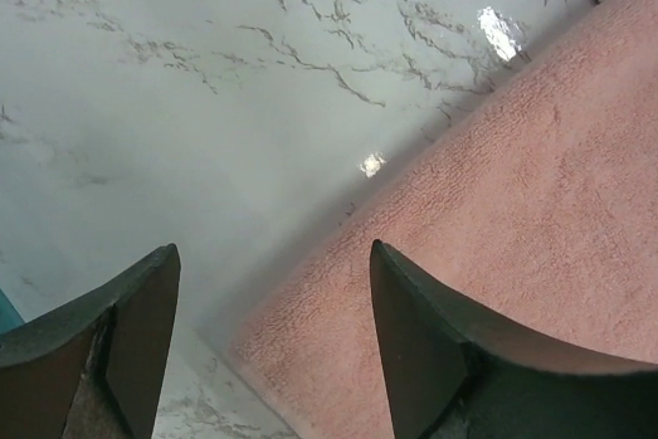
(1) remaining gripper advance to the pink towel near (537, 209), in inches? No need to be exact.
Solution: 2 inches
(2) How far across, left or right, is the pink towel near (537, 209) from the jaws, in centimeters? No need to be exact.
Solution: 12 centimeters to the right
